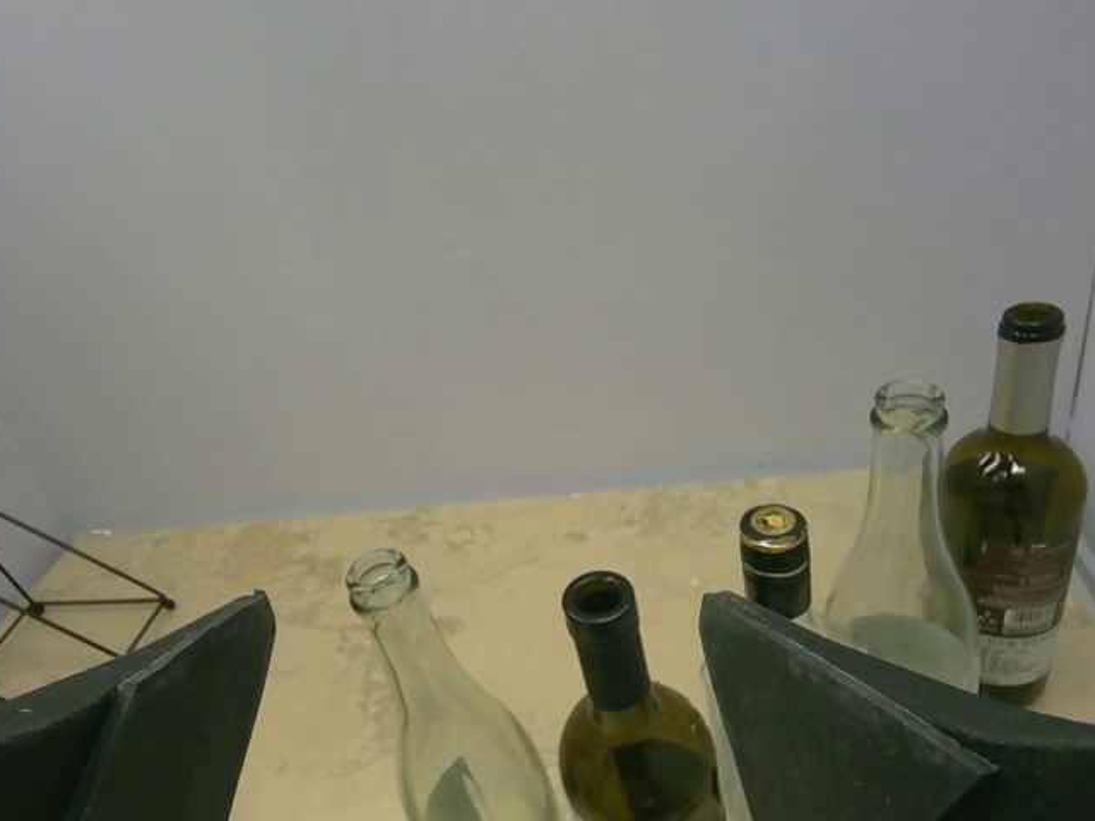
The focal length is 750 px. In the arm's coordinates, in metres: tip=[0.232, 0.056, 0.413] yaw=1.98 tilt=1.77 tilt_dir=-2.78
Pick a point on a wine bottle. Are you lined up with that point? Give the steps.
Wine bottle: at (637, 756)
Spot straight below the gripper: below the image
Offset right in the image ≈ 0.016 m
Offset up in the image ≈ 0.094 m
Image right, in the arm's axes = (cos(yaw), sin(yaw)) = (cos(1.98), sin(1.98)) = (-0.398, 0.917)
Image up, in the arm's axes = (-sin(yaw), cos(yaw)) = (-0.917, -0.398)
Move = offset right × image right + offset up × image up = 0.016 × (-0.398, 0.917) + 0.094 × (-0.917, -0.398) = (-0.093, -0.023) m
Target = tip + move = (0.232, 0.056) + (-0.093, -0.023) = (0.139, 0.033) m
Distance to move = √((-0.093)² + (-0.023)²) = 0.096 m
Lined up (within 0.02 m)? 0.096 ≥ 0.02, so no
